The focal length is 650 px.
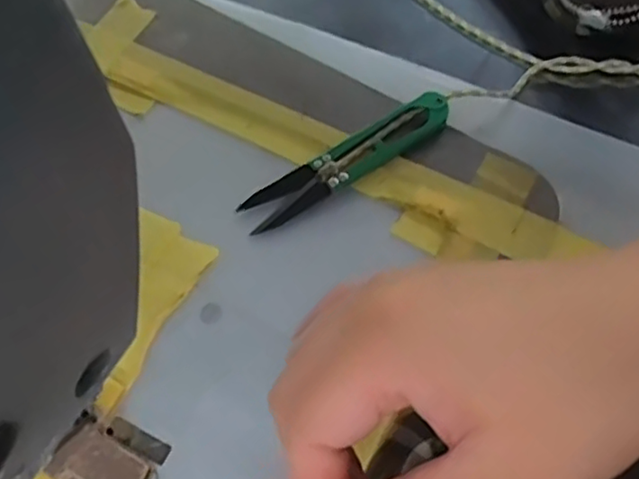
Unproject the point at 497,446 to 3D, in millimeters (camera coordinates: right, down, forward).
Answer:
(43, 50, 158)

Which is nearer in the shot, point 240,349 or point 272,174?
point 240,349

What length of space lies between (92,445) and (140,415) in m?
0.020

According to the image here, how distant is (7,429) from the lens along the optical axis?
114 millimetres

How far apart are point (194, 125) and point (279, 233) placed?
7.4 centimetres

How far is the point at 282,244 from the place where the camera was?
28.2 centimetres

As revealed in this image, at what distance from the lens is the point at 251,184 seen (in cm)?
29.7

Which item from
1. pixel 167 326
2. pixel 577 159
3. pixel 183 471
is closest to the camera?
pixel 183 471

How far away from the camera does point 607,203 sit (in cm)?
28.4

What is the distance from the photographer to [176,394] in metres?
0.255

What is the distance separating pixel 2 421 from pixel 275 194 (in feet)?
0.626

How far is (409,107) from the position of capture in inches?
12.01

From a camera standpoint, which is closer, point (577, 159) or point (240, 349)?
point (240, 349)

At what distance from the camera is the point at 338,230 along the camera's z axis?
0.283 meters

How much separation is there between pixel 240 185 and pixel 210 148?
27 millimetres

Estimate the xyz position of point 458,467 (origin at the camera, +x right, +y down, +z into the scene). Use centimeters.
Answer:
(3.4, 5.6, 16.1)

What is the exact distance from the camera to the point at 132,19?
348 mm

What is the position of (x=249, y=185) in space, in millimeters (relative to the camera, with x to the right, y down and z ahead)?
(-32, -24, 297)

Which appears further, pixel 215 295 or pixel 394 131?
pixel 394 131

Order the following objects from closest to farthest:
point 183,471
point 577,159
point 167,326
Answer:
point 183,471 → point 167,326 → point 577,159

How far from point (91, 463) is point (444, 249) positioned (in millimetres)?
162

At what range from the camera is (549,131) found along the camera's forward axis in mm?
307

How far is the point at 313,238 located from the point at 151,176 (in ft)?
0.275
